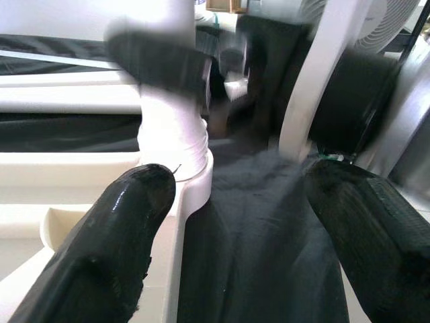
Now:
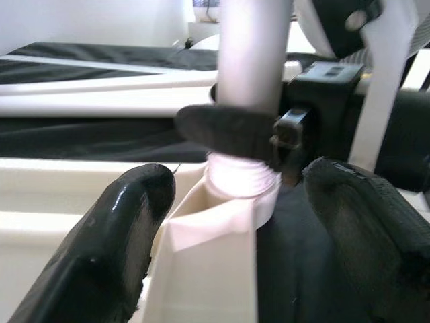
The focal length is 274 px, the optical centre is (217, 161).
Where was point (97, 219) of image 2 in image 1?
on the gripper
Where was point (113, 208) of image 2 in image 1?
on the gripper
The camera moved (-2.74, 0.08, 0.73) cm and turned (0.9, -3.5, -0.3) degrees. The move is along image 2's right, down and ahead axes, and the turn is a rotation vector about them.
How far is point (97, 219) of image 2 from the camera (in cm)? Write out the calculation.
Match in image 1: it moves with the camera, so can't triangulate
Estimated depth ~ 6.2 cm
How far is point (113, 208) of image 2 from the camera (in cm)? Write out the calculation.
Match in image 1: it moves with the camera, so can't triangulate
Estimated depth ~ 6.5 cm
